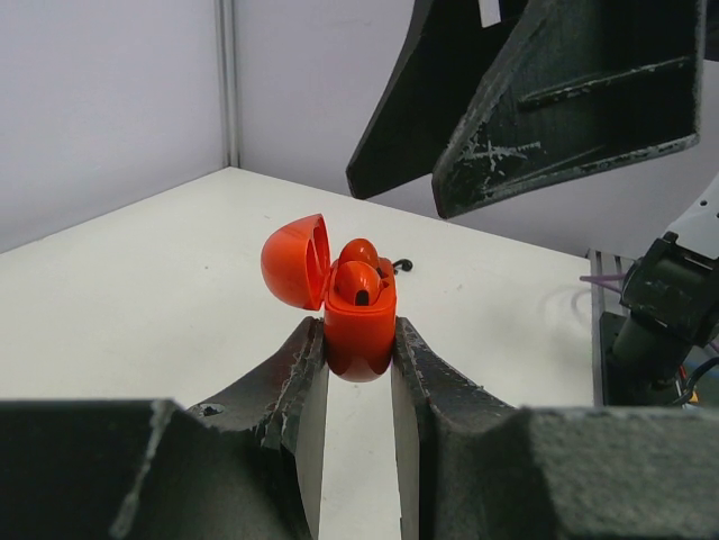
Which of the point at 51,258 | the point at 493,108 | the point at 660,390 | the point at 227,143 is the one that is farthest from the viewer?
the point at 227,143

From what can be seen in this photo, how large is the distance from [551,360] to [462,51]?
1.271ft

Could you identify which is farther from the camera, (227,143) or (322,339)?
(227,143)

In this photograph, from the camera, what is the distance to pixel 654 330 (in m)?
0.426

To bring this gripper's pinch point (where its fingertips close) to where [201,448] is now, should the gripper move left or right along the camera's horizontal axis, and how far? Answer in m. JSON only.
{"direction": "left", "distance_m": 0.016}

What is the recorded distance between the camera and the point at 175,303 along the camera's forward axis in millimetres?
497

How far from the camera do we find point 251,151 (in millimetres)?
923

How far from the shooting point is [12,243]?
578mm

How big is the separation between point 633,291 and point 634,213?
1.126 feet

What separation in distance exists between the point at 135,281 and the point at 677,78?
54.5 cm

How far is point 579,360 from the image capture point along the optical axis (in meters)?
0.480

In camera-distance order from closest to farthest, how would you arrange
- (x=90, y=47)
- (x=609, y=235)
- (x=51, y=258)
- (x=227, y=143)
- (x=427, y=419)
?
(x=427, y=419)
(x=51, y=258)
(x=90, y=47)
(x=609, y=235)
(x=227, y=143)

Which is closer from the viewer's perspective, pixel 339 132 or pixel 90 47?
pixel 90 47

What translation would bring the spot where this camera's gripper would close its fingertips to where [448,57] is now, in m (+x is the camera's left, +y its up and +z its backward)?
(-0.035, 0.104, -0.025)

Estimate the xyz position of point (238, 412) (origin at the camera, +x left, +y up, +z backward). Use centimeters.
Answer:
(2.0, -2.2, -7.1)

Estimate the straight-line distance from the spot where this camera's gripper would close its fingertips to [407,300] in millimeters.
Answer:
401

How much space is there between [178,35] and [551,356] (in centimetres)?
75.4

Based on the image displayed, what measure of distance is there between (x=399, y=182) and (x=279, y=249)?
0.251 ft

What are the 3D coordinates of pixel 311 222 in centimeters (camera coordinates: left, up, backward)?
(1.4, 1.5, -13.0)

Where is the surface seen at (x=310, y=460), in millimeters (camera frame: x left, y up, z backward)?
(11, -42, -99)

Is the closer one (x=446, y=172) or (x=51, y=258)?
(x=446, y=172)

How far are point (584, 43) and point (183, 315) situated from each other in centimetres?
45.5

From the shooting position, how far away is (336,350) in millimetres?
122

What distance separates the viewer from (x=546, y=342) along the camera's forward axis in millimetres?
501

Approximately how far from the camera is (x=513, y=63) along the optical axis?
0.373 ft

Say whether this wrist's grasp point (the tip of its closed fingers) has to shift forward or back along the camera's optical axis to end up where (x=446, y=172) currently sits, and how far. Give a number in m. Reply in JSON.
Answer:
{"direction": "back", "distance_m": 0.033}

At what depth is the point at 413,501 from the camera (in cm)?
7.8
